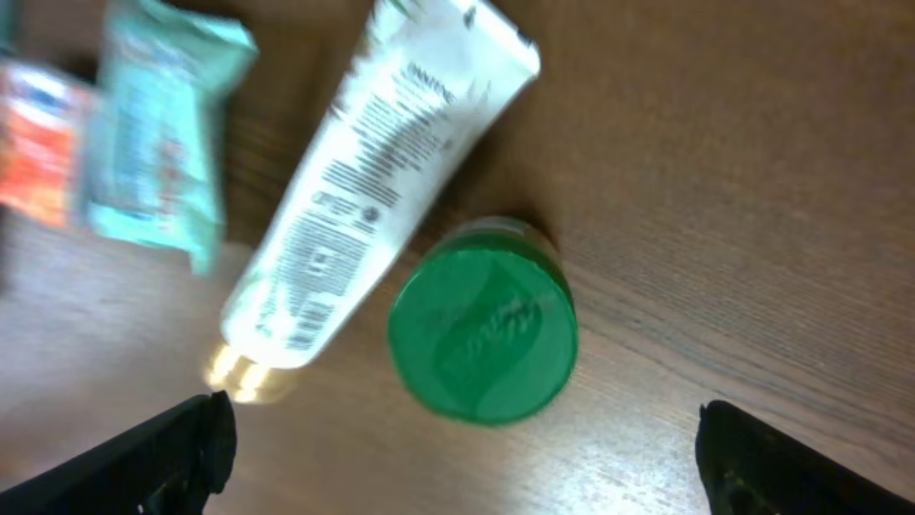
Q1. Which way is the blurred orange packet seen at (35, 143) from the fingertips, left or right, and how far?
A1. 217 mm to the left

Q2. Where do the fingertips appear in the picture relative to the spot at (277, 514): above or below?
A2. Above

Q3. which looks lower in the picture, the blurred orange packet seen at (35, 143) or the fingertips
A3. The fingertips

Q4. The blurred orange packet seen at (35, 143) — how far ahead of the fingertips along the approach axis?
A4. About 166 mm

